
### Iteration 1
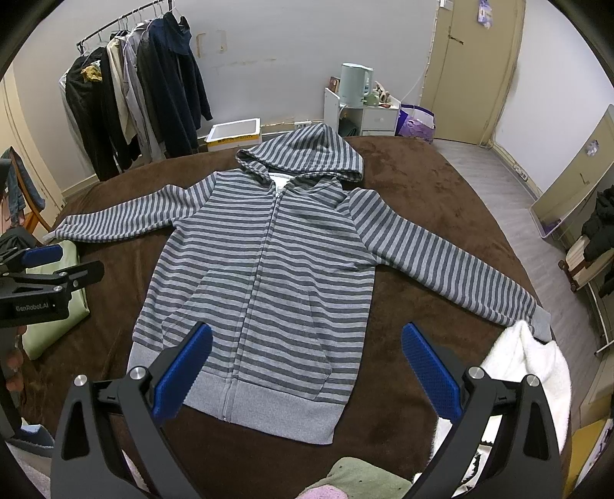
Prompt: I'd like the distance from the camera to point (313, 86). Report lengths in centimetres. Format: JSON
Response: {"answer_cm": 124.1}

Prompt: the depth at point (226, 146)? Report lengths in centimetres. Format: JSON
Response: {"answer_cm": 119.1}

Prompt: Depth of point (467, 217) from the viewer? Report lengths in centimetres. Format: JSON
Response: {"answer_cm": 51.2}


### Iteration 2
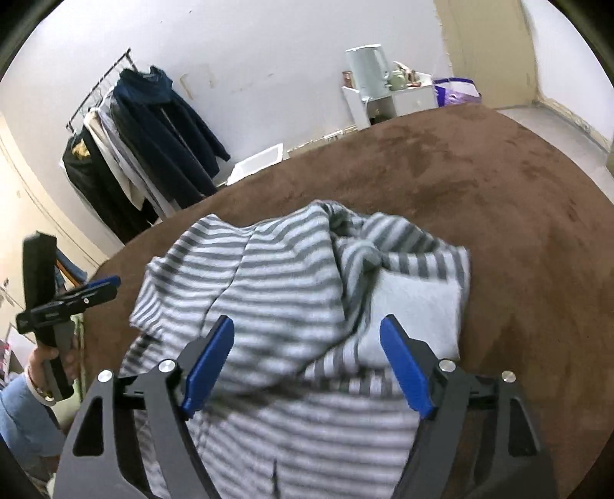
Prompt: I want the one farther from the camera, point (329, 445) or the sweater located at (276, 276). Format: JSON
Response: {"answer": "sweater located at (276, 276)"}

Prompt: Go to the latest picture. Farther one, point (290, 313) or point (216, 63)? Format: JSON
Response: {"answer": "point (216, 63)"}

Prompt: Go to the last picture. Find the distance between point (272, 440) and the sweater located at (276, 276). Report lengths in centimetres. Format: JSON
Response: {"answer_cm": 16.2}

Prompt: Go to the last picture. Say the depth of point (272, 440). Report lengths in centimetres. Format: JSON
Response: {"answer_cm": 16.6}

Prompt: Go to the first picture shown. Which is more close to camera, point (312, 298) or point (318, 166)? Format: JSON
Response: {"answer": "point (312, 298)"}

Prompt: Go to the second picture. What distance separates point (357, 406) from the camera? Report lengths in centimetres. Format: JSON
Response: {"answer_cm": 16.7}

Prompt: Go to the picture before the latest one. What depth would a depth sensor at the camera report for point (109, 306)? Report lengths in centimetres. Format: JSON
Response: {"answer_cm": 36.2}

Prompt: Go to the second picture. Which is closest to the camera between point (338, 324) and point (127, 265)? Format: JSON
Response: {"answer": "point (338, 324)"}

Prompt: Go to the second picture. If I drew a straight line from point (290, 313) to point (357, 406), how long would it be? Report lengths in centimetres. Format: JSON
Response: {"answer_cm": 10.1}

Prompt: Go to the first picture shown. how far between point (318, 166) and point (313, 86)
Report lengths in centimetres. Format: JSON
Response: {"answer_cm": 109.1}

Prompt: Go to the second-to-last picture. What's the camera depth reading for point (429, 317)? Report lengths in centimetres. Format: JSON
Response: {"answer_cm": 38.4}

